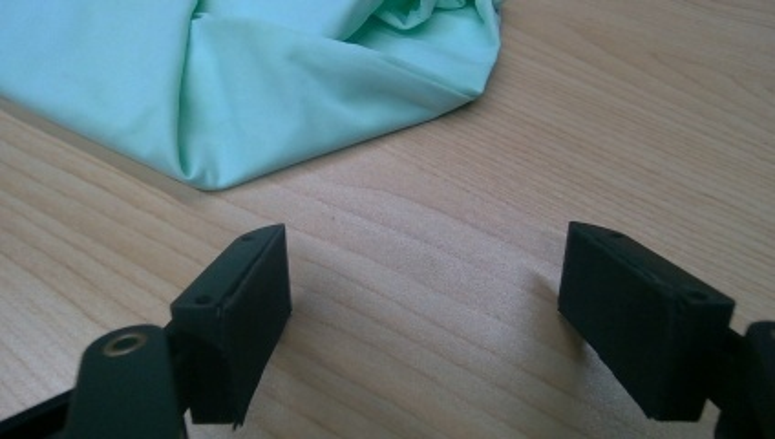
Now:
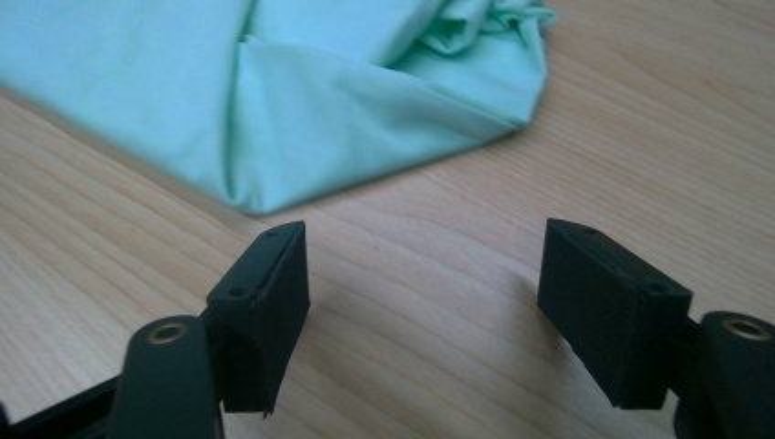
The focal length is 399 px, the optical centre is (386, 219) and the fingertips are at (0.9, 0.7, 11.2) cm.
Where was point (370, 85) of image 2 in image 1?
[325, 57]
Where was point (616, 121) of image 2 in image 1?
[568, 92]
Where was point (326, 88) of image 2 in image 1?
[280, 61]
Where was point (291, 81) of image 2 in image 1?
[246, 57]
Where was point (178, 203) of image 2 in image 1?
[130, 181]
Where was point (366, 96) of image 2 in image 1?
[321, 68]
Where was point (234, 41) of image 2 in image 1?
[187, 17]
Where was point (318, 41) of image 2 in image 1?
[274, 17]
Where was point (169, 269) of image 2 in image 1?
[121, 247]
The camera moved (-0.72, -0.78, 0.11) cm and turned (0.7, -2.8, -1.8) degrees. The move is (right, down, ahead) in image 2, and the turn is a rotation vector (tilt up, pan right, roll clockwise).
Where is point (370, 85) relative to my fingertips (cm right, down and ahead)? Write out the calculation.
Same point in image 1: (325, 57)
Lens distortion: small
With the camera's turn undone = (325, 57) rotated by (-0.7, 2.8, 1.8) degrees = (350, 62)
Shift in y = 62 - 85 = -23 px
Pixels from centre = 62 - 219 = -157 px
Depth = (focal length × move down - pixels from centre × move ahead) / shift = (399 × (-0.78) - (-157) × 0.11) / (-23) = (-311.22 - (-17.27)) / (-23) = -293.95 / (-23) = 12.8 cm
Right of the camera = (x - centre x) × depth / focal length = (370 - 386) × 12.8 / 399 = -0.5 cm
Down from the camera = (y - centre y) × depth / focal length = (85 - 219) × 12.8 / 399 = -4.3 cm
From the fingertips = (right, down, depth) - fingertips = (-0.5, -4.3, 12.8) - (0.9, 0.7, 11.2) = (-1.4, -5.0, 1.6) cm
Would the fingertips close on that exact spot? no
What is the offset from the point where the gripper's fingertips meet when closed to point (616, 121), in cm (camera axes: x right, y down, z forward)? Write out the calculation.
Same point in image 1: (568, 92)
Lens distortion: small
With the camera's turn undone = (568, 92) rotated by (-0.7, 2.8, 1.8) degrees = (595, 101)
Shift in x = 595 - 616 = -21 px
Pixels from centre = 595 - 386 = 209 px
Depth = (focal length × move right - pixels from centre × move ahead) / shift = (399 × (-0.72) - 209 × 0.11) / (-21) = (-287.28 - 22.99) / (-21) = -310.27 / (-21) = 14.8 cm
Right of the camera = (x - centre x) × depth / focal length = (616 - 386) × 14.8 / 399 = 8.5 cm
Down from the camera = (y - centre y) × depth / focal length = (121 - 219) × 14.8 / 399 = -3.6 cm
From the fingertips = (right, down, depth) - fingertips = (8.5, -3.6, 14.8) - (0.9, 0.7, 11.2) = (7.6, -4.3, 3.6) cm
Would the fingertips close on that exact spot? no
